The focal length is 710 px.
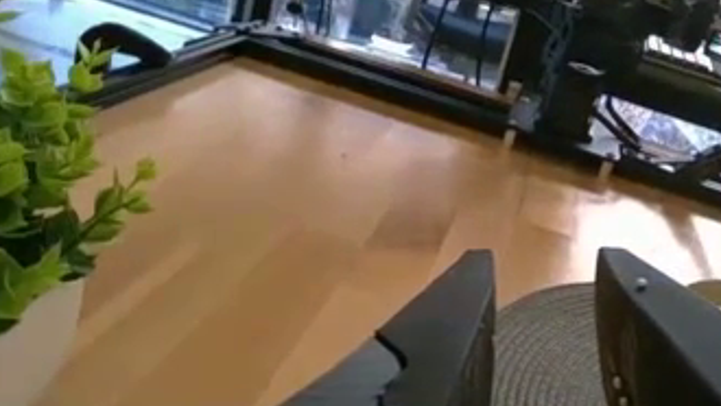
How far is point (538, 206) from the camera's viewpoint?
0.617 meters

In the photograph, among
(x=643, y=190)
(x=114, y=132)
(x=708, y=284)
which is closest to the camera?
(x=708, y=284)

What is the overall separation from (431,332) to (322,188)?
0.484 meters

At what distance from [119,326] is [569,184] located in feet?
1.500

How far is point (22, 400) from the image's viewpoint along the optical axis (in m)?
0.304

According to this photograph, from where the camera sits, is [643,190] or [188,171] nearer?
[188,171]

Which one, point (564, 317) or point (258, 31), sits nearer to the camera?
point (564, 317)

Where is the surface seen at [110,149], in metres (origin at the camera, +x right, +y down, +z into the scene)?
(-0.174, -0.039, 0.539)

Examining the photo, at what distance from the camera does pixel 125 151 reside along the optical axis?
0.540 metres

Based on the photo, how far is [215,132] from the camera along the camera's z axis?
61.0 cm

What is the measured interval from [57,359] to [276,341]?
0.101m

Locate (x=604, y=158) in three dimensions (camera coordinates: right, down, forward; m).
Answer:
(0.261, -0.047, 0.727)

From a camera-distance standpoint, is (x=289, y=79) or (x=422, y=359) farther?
(x=289, y=79)

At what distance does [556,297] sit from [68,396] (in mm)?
295

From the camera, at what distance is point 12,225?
23.8 cm

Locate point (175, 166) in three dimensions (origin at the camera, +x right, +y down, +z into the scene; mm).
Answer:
(-129, -27, 537)

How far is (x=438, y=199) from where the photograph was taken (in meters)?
0.586

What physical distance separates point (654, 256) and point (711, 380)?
0.547m

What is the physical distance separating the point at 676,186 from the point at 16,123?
0.658 m

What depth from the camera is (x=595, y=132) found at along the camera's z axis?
0.768 metres

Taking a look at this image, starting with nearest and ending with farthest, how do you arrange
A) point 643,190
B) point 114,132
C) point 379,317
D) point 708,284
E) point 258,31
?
point 379,317
point 708,284
point 114,132
point 643,190
point 258,31

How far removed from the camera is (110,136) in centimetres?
55.7

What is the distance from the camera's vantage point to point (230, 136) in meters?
0.607
